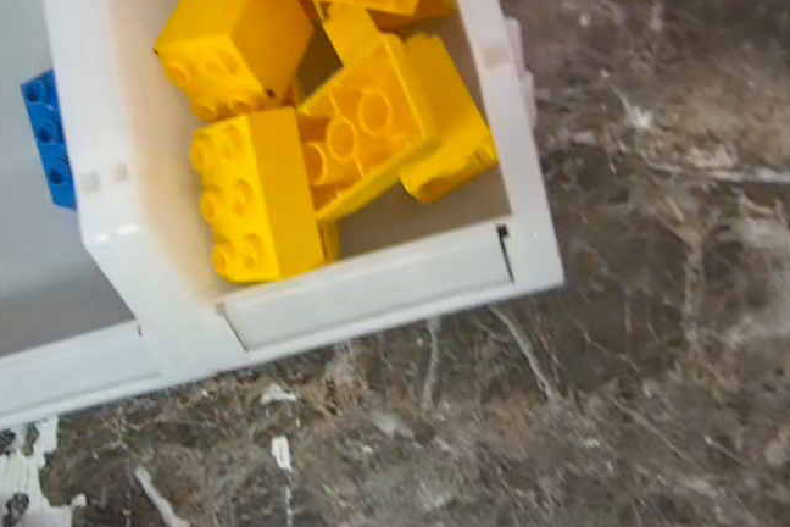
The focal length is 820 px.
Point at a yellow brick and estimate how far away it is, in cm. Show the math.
Location: (274, 240)
Edges: (202, 212), (304, 186)
Size in the image = √((304 - 202)² + (212 - 186)²) = 105 px
Actual size ≈ 3.4 cm
Depth = focal length × actual size / size in the image = 820 × 3.4 / 105 = 26.6 cm
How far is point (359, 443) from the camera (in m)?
0.29
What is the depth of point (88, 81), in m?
0.24
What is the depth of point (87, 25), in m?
0.24
